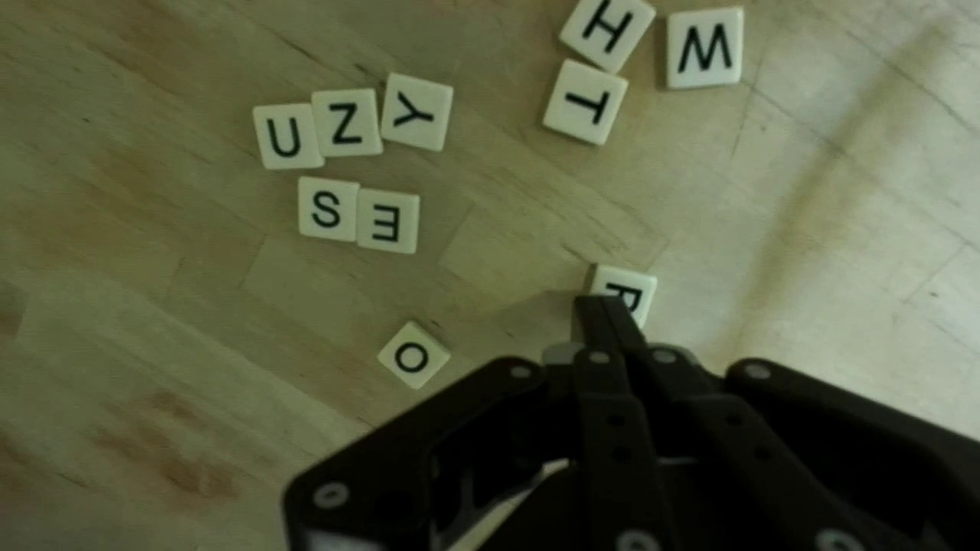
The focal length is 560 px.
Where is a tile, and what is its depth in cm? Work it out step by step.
Position in the image: (590, 90)
Edge pixels: (553, 91), (616, 114)
Size in the image = sqrt((616 - 553)**2 + (114 - 91)**2) = 67 px
True size ~ 1.8 cm
Distance = focal length * true size / size in the image = 560 * 1.8 / 67 = 15.0 cm
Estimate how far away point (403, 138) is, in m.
0.164
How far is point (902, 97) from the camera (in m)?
0.151
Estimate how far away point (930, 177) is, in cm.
15.7
